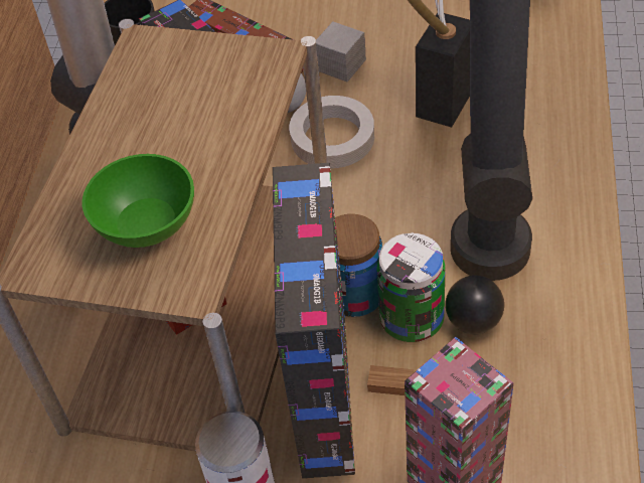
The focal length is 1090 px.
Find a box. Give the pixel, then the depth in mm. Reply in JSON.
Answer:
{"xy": [457, 419], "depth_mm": 952}

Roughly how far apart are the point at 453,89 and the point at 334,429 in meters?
0.53

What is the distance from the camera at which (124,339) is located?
4.138ft

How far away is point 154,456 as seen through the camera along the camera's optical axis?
1176mm

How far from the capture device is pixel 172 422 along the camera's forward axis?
3.896 feet

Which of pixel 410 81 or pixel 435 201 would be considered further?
pixel 410 81

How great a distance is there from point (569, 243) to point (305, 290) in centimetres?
47.6

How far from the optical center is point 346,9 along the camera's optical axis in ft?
5.33

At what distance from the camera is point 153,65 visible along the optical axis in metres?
1.18

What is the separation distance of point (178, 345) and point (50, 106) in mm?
1316

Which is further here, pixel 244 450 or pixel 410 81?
pixel 410 81

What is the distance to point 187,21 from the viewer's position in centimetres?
139.2

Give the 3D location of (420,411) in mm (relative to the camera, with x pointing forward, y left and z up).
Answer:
(995, -90, -155)

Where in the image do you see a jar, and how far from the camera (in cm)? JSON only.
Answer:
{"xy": [358, 263], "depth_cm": 119.2}

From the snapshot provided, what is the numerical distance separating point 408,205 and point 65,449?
50.7cm

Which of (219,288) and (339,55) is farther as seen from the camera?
(339,55)

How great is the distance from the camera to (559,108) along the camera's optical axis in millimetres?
1463

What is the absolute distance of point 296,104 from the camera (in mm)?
1463

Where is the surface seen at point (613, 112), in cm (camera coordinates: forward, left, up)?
(275.4, -74.0, 32.8)

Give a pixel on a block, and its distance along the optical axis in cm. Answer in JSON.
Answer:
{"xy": [340, 51], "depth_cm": 148.8}
